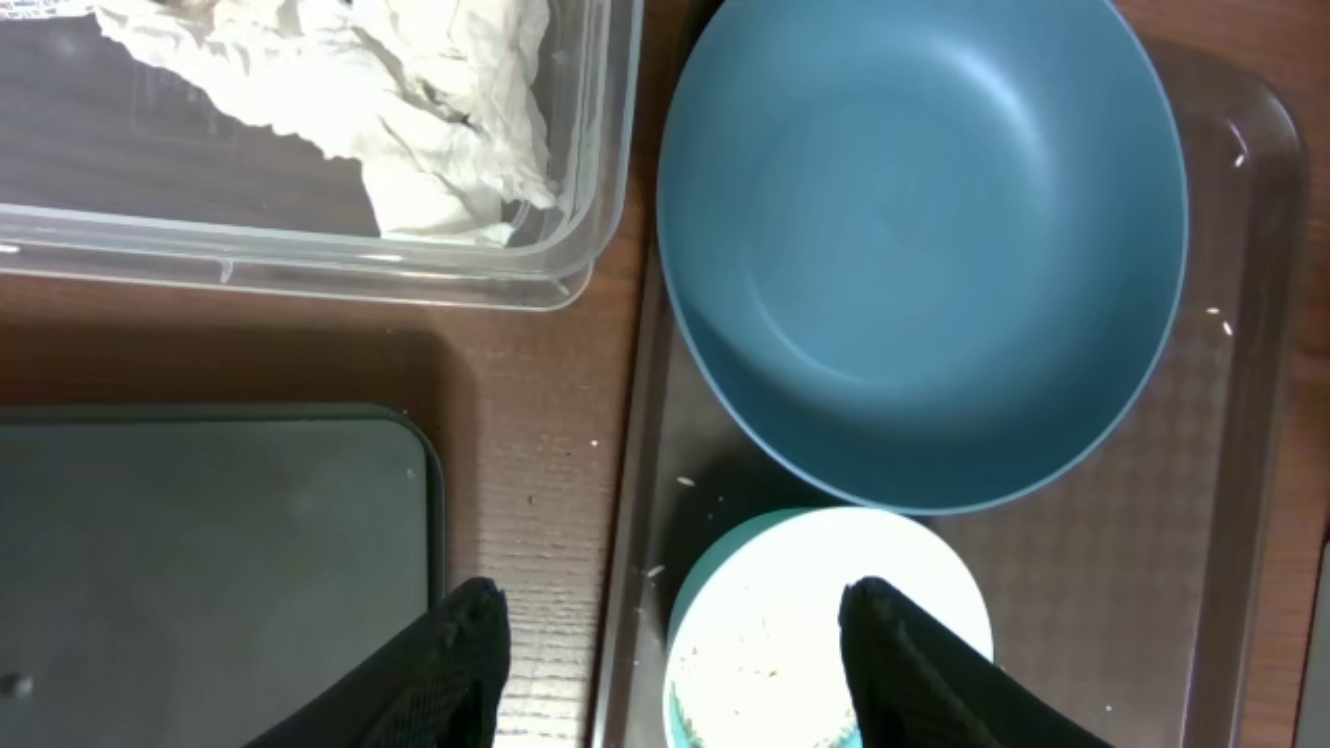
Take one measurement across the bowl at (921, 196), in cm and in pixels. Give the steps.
True span ≈ 19.0 cm
Edge pixels: (661, 256), (1183, 256)
Apparent span = 1183 - 661 = 522 px
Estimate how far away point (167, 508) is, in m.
0.221
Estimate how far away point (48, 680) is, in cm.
21.6
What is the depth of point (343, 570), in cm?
23.3
